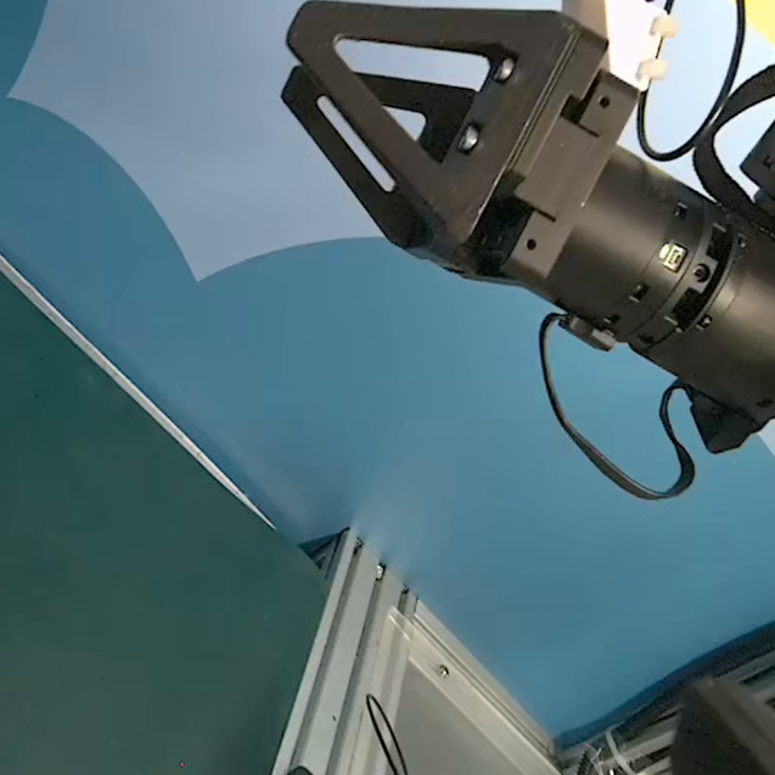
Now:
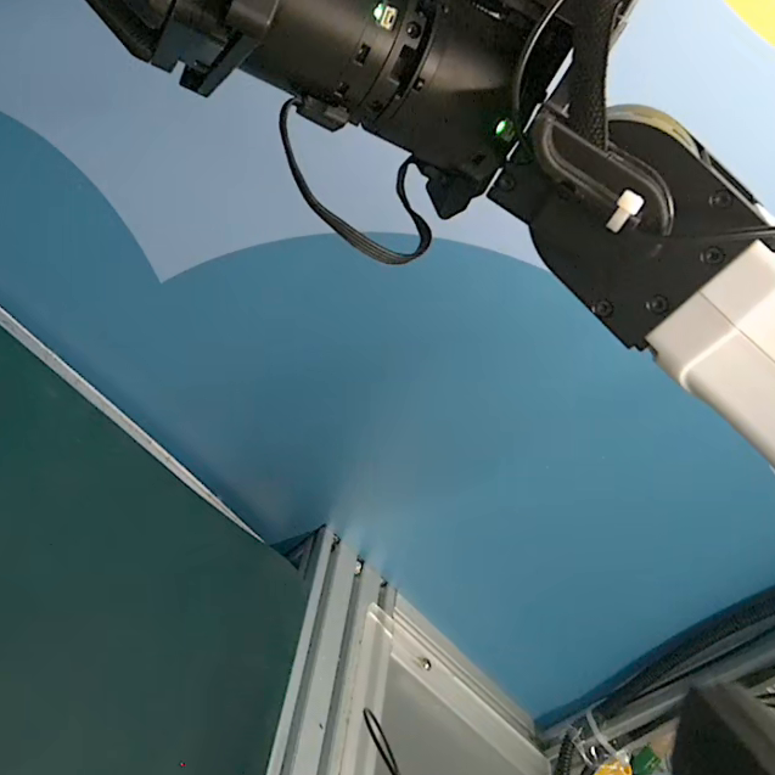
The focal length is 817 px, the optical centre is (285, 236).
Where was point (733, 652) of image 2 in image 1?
[758, 676]
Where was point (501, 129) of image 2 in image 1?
moved
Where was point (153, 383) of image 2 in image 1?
[186, 379]
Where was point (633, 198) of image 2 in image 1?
moved
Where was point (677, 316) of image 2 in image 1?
moved
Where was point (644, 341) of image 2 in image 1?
moved
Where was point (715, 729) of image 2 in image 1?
on the gripper
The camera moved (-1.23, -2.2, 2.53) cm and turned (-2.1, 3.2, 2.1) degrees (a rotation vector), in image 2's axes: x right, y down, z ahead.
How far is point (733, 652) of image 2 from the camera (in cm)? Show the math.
Same point in image 1: (758, 676)
Lens distortion: small, but non-square pixels can throw off triangulation
Depth ~ 67.0 cm
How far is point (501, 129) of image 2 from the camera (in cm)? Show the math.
Same point in image 1: it moved, so can't triangulate
Depth ~ 28.2 cm
